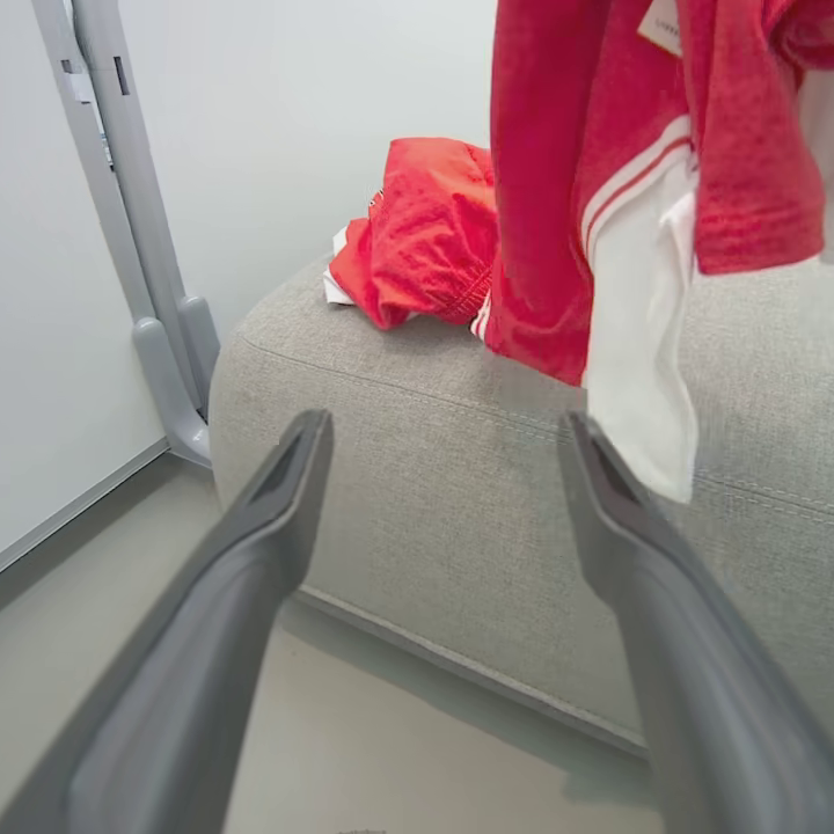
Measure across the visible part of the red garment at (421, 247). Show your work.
True span ≈ 13.3 cm
Edge pixels: (385, 328), (469, 145)
Span in pixels = √((469 − 385)² + (328 − 145)²) = 201 px
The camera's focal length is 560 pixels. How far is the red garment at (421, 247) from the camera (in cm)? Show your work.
Depth = focal length × true span ÷ span in pixels = 560 × 13.3 ÷ 201 = 37.1 cm
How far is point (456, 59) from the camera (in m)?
1.141
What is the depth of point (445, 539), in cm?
37.3
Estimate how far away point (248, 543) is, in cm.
7.3
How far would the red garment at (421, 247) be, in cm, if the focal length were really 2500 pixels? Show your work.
Depth = focal length × true span ÷ span in pixels = 2500 × 13.3 ÷ 201 = 165.4 cm
